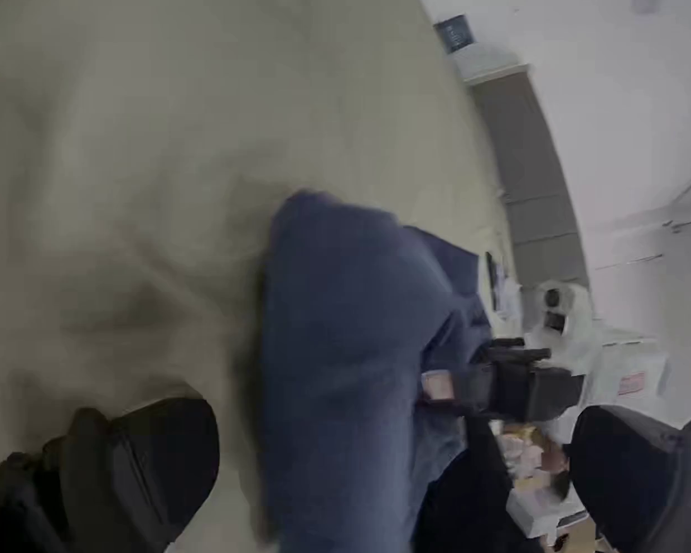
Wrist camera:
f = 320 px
[request] From this vantage point, how far off is the spot at (329,95)?
[reply] 6.8 inches
[request] Check the photo: how much farther is the spot at (401,180) than the spot at (493,379)?
[reply] 2.6 inches
[request] How much further away from here is the spot at (420,221) than the spot at (175,201)?
[reply] 8.0 inches
[request] Which is farther out, the spot at (624,261) or the spot at (520,266)?
[reply] the spot at (624,261)
